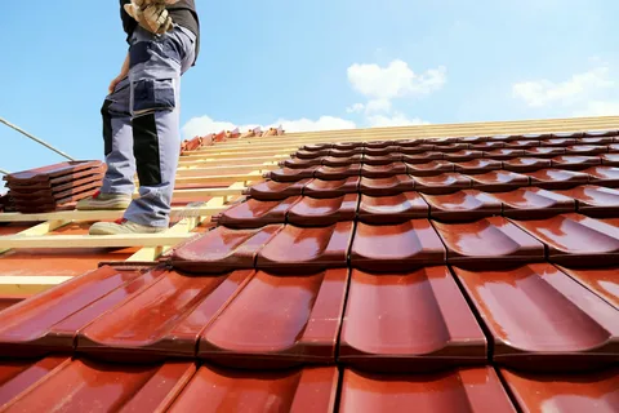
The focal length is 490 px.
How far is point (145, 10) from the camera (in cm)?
185.7
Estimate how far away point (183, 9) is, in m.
2.13
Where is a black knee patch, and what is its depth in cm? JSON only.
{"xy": [146, 150], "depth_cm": 186.0}
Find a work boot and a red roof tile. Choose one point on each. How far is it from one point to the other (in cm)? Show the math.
Work boot: pixel (123, 227), depth ≈ 183.0 cm
Red roof tile: pixel (279, 322), depth ≈ 98.5 cm
Offset in the image plane ≈ 64.7 cm
Depth offset = 183.0 - 98.5 = 84.5 cm
Distance = sqrt(offset in the image plane^2 + depth offset^2) = sqrt(64.7^2 + 84.5^2) = 106.4 cm
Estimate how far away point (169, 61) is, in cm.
199.1
